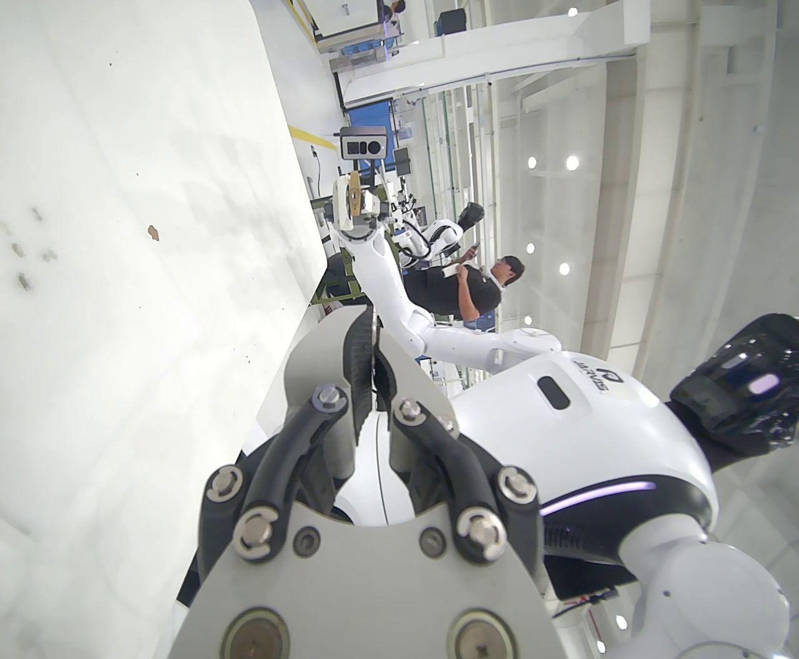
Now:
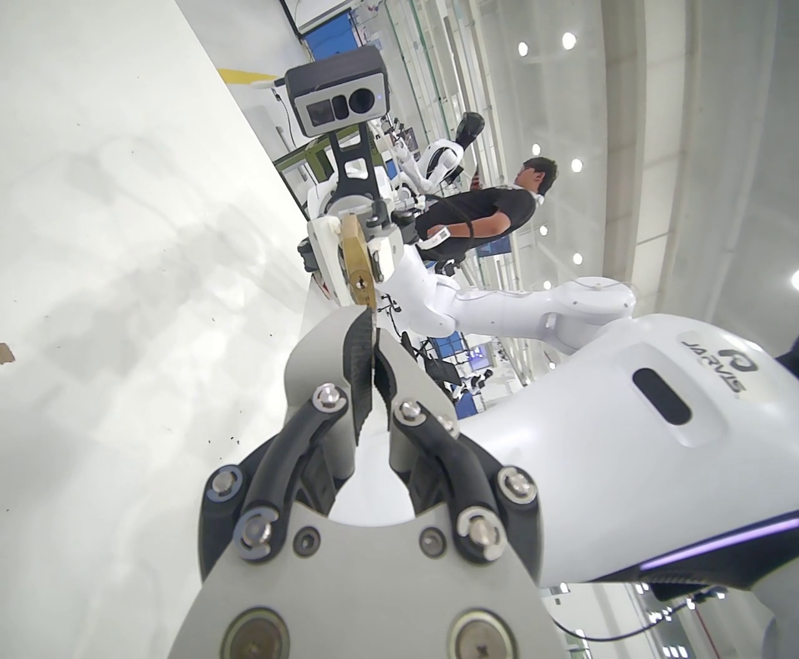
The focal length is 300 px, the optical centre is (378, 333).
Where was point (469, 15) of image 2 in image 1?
[490, 126]
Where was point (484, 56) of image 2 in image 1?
[498, 162]
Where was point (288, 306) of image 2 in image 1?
[297, 296]
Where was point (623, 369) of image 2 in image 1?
[533, 377]
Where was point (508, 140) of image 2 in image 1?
[506, 236]
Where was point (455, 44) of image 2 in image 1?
[475, 147]
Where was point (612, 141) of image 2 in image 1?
[596, 253]
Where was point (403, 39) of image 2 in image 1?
[431, 133]
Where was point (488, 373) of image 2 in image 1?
hidden
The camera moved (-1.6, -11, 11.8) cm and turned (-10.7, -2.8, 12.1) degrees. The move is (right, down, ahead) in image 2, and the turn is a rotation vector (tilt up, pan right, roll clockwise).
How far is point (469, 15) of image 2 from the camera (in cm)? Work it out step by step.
In image 1: (490, 126)
Lens distortion: too large to triangulate
Depth by eye ≈ 385.5 cm
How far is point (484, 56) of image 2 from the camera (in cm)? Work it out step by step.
In image 1: (498, 162)
Lens distortion: too large to triangulate
Depth by eye ≈ 408.8 cm
